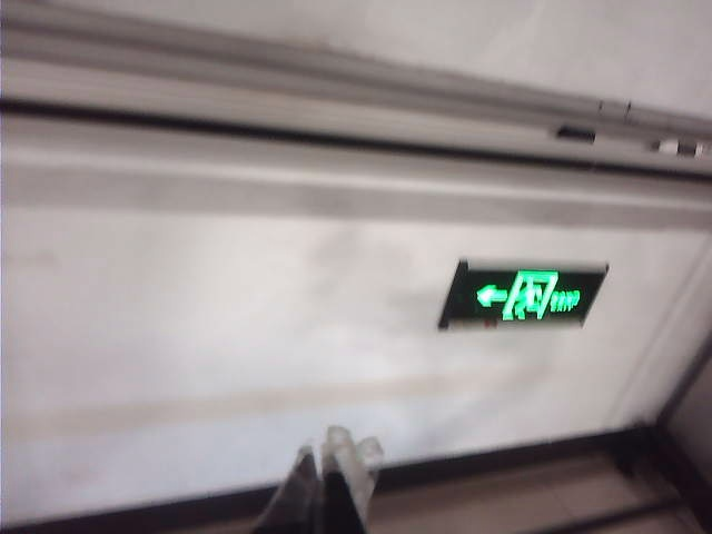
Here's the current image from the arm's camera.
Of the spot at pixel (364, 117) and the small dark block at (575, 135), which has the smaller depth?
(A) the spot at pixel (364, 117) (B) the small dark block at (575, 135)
(A) the spot at pixel (364, 117)
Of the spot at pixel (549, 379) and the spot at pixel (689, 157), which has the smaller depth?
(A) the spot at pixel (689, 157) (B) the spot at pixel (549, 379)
(A) the spot at pixel (689, 157)
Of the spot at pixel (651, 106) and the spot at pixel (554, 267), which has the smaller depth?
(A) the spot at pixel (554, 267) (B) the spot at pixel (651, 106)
(B) the spot at pixel (651, 106)
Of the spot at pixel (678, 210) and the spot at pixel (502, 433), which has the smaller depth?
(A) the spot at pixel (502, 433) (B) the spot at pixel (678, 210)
(B) the spot at pixel (678, 210)
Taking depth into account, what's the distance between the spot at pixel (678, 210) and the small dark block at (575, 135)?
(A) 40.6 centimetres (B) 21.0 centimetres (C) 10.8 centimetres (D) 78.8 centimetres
(D) 78.8 centimetres
